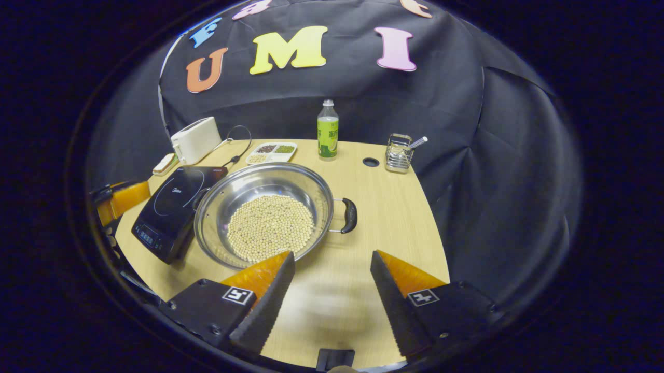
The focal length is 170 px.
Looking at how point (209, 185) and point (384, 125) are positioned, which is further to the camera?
point (384, 125)

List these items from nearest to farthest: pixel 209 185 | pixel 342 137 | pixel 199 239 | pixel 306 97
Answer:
pixel 199 239 → pixel 209 185 → pixel 306 97 → pixel 342 137

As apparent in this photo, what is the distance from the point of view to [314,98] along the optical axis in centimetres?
61.5

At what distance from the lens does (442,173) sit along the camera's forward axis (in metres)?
0.777

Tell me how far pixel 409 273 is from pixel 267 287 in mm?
96

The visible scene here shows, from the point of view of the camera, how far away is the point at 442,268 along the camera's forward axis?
0.239 m

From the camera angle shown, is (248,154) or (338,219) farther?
(248,154)

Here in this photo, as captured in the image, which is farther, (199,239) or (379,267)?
(199,239)

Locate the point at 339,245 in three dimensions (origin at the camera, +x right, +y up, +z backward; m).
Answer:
(0.010, -0.116, -0.296)

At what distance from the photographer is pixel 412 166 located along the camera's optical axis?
788 millimetres

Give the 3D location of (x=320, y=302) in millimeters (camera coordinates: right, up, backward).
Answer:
(-21, -201, -207)

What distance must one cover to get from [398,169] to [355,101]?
0.400 metres

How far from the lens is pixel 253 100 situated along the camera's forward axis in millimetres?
609

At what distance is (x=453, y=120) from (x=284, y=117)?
0.800 m

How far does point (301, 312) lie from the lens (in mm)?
190

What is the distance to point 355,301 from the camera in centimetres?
20.9

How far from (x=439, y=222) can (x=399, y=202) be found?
2.312 feet

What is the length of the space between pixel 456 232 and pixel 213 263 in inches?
39.51

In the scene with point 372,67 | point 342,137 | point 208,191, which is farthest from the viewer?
point 342,137

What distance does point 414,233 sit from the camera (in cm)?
31.2

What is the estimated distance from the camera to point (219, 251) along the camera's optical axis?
215 millimetres

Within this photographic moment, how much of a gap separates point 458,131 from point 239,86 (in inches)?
42.58

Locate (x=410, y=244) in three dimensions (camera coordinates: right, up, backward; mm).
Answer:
(153, -122, -293)
